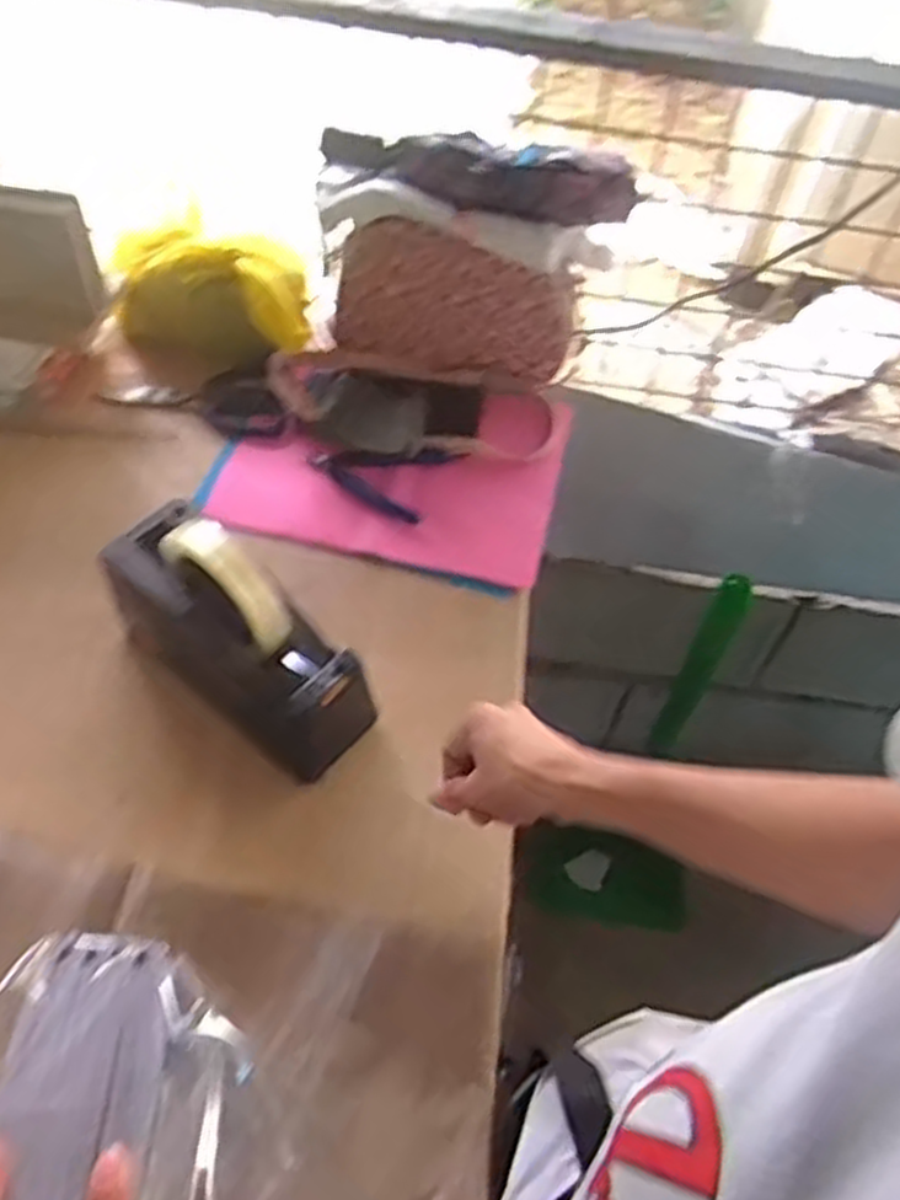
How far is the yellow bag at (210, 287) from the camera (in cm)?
87.7
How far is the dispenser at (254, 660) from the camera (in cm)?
65.3
